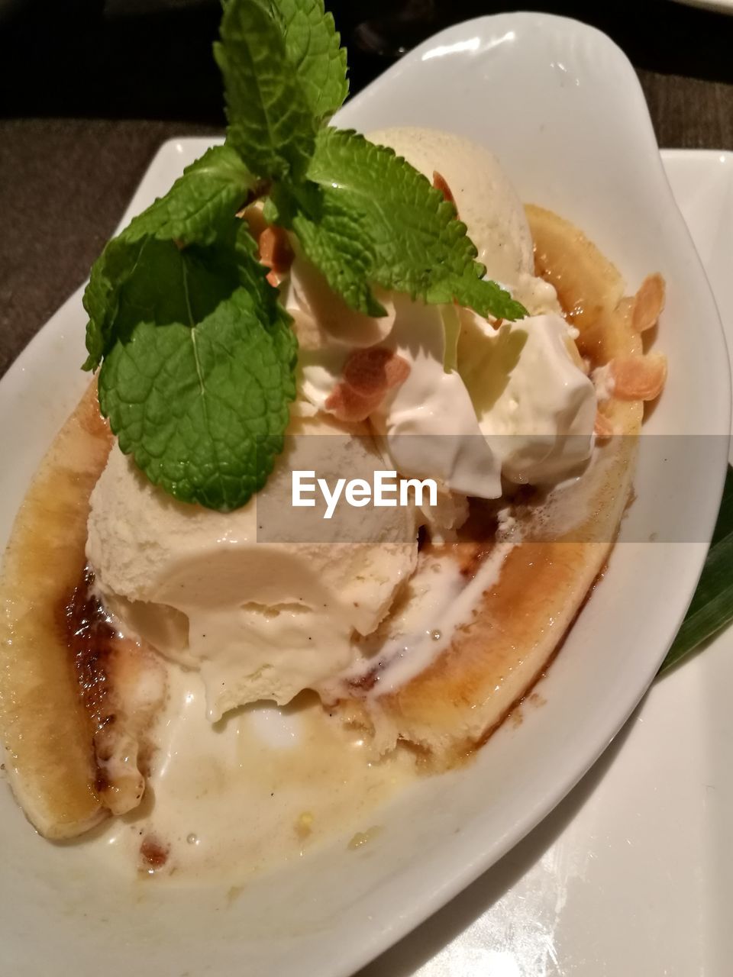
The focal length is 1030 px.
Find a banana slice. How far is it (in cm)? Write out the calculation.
Position in the image: (533, 562)
Edge pixels: (447, 765), (618, 276)
Size in the image = √((618 - 447)² + (765 - 276)²) = 518 px
True size ≈ 9.2 cm
Depth = focal length · true size / size in the image = 1030 · 9.2 / 518 = 18.3 cm
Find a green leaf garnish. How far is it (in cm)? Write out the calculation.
Position in the image: (201, 372)
Edge pixels: (192, 246), (212, 508)
Size in the image = √((212 - 192)² + (508 - 246)²) = 263 px
True size ≈ 4.3 cm
Depth = focal length · true size / size in the image = 1030 · 4.3 / 263 = 16.8 cm
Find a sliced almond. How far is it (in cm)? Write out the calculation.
Position in the image: (366, 383)
Edge pixels: (334, 414), (395, 354)
Size in the image = √((395 - 334)² + (414 - 354)²) = 86 px
True size ≈ 1.4 cm
Depth = focal length · true size / size in the image = 1030 · 1.4 / 86 = 16.8 cm
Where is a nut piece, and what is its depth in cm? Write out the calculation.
Position in the image: (648, 303)
Edge pixels: (639, 331), (658, 272)
Size in the image = √((658 - 639)² + (331 - 272)²) = 62 px
True size ≈ 1.2 cm
Depth = focal length · true size / size in the image = 1030 · 1.2 / 62 = 19.9 cm
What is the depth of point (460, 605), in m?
0.188
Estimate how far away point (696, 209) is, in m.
0.221
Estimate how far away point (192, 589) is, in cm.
17.7
